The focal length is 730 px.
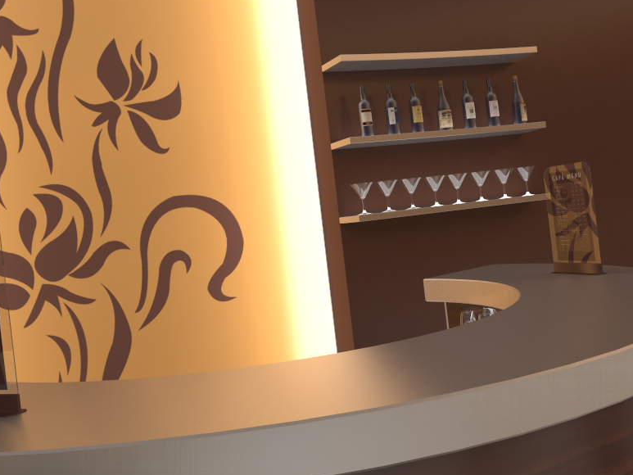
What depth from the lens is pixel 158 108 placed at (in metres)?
4.38

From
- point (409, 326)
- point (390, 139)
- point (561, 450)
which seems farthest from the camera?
point (409, 326)

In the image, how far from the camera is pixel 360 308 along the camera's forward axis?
416 cm

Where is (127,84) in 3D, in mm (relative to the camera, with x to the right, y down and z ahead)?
(-1127, -910, 4285)

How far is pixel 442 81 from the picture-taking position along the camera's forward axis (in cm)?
437

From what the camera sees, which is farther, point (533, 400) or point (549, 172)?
point (549, 172)

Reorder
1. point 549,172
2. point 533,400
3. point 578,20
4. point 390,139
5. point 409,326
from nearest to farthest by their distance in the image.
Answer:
point 533,400
point 549,172
point 390,139
point 409,326
point 578,20

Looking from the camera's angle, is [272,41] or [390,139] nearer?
[390,139]

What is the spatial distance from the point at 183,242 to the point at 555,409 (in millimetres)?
3361

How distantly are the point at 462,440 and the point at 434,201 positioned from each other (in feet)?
10.4

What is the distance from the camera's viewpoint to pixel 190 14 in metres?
4.51

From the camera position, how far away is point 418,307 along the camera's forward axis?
14.1 ft

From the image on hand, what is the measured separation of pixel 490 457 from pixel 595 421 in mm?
273

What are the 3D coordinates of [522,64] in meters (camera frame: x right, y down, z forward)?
(1.28, -1.08, 4.52)

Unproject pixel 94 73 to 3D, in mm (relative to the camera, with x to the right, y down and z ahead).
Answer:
(-1293, -956, 4186)

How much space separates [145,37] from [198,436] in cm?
364

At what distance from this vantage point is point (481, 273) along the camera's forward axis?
3149 millimetres

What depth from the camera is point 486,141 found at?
445 centimetres

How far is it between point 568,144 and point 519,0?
3.12 ft

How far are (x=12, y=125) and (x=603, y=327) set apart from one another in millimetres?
3356

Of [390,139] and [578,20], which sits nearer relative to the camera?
[390,139]

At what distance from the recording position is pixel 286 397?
1338 mm

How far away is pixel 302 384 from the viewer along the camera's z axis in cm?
143
